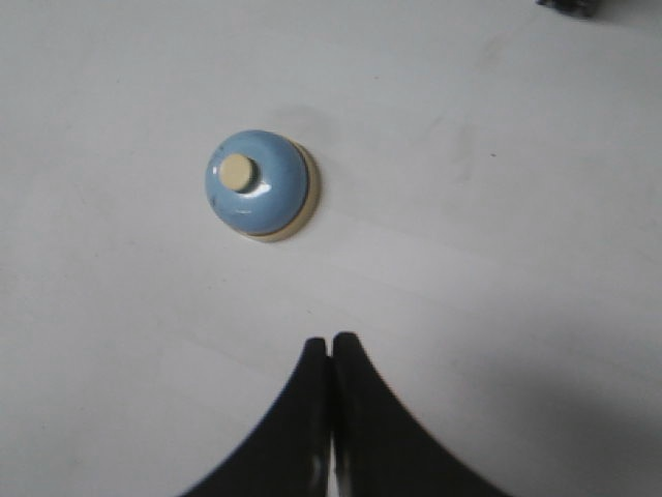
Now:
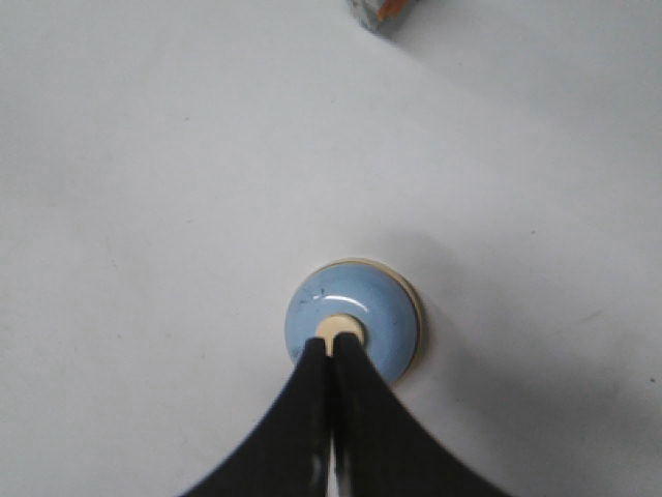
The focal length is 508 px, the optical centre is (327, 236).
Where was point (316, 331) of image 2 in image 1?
[218, 170]
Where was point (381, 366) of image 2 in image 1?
[276, 190]
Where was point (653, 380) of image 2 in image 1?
[493, 155]
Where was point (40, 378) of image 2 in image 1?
[43, 304]
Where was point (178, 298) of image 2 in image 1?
[134, 211]
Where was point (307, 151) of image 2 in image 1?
[206, 74]
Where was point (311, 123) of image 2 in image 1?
[205, 54]
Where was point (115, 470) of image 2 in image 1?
[111, 358]
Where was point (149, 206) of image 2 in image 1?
[101, 150]
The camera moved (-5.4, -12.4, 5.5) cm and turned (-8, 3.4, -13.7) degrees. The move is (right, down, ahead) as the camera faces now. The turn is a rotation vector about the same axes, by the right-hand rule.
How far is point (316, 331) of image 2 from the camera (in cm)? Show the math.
Same point in image 1: (218, 170)
Lens distortion: small
Without the rotation = (218, 170) rotated by (8, -3.4, 13.7) degrees = (211, 66)
Disparity in y = 66 - 331 = -265 px
Pixels from centre = 66 - 236 = -170 px
Depth = (focal length · move down - pixels from centre · move ahead) / disparity = (508 · (-12.4) - (-170) · 5.5) / (-265) = (-6299.2 - (-935)) / (-265) = -5364.2 / (-265) = 20.2 cm
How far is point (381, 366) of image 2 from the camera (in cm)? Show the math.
Same point in image 1: (276, 190)
Lens distortion: small
Without the rotation = (276, 190) rotated by (8, -3.4, 13.7) degrees = (265, 102)
Disparity in y = 102 - 366 = -264 px
Pixels from centre = 102 - 236 = -134 px
Depth = (focal length · move down - pixels from centre · move ahead) / disparity = (508 · (-12.4) - (-134) · 5.5) / (-264) = (-6299.2 - (-737)) / (-264) = -5562.2 / (-264) = 21.1 cm
